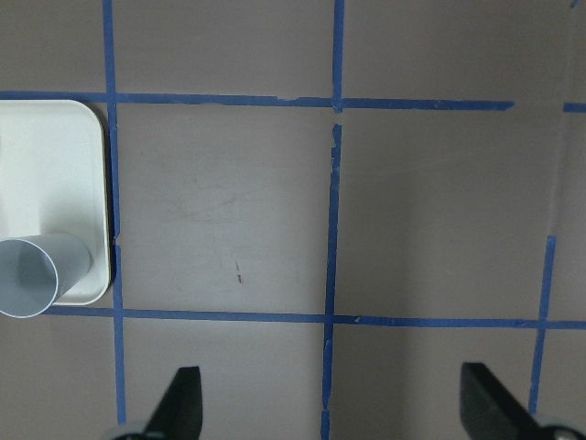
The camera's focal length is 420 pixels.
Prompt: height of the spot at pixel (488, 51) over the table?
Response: 0.0 centimeters

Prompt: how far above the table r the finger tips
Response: 31.2 centimeters

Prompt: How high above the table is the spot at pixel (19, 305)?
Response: 7.0 centimeters

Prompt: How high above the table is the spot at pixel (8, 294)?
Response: 6.6 centimeters

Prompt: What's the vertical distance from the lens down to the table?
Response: 46.3 centimeters

